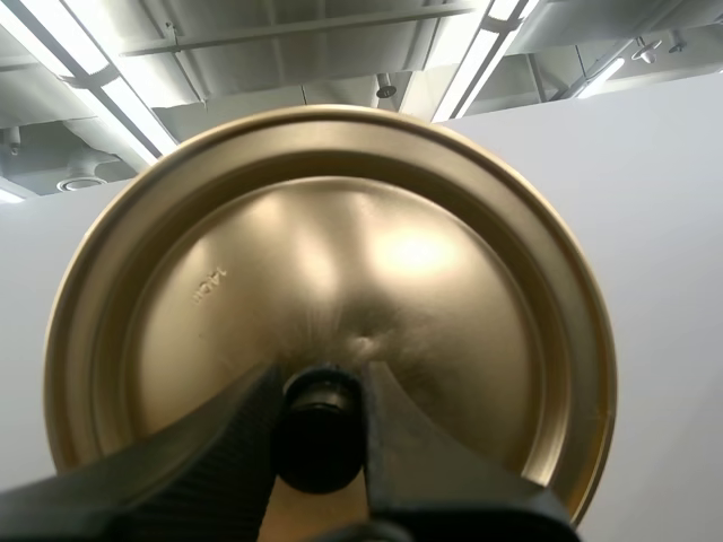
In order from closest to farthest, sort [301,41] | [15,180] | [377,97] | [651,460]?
[651,460] < [301,41] < [377,97] < [15,180]

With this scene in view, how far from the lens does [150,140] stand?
2.52m

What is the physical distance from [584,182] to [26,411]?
62.7 cm

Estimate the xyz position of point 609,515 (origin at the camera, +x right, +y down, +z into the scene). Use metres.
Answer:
(0.257, 0.263, 0.465)

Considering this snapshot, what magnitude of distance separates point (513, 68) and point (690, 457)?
4.13m

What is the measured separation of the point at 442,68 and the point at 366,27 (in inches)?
30.99

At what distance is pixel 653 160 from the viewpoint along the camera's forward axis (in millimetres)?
506

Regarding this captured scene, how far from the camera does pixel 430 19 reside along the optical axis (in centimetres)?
206.2

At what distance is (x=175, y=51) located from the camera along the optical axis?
6.462 feet

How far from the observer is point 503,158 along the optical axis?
47.9 cm

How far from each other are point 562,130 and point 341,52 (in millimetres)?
1960

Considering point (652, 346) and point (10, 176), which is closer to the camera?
point (652, 346)

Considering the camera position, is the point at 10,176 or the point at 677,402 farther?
the point at 10,176

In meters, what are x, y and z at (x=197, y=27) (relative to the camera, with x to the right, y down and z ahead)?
(-0.752, -1.060, 1.899)

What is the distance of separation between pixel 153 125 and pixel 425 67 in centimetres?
156.0

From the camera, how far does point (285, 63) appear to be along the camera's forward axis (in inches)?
86.03

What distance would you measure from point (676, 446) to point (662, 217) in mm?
256

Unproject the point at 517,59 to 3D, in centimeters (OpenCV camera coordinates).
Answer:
(134.3, -191.2, 394.8)

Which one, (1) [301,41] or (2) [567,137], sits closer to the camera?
(2) [567,137]

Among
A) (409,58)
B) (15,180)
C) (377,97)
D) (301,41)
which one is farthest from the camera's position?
(15,180)

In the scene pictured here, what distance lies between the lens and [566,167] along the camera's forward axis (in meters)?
0.49

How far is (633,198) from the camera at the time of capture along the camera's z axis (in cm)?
49.8

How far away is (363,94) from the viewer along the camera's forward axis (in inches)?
109.81
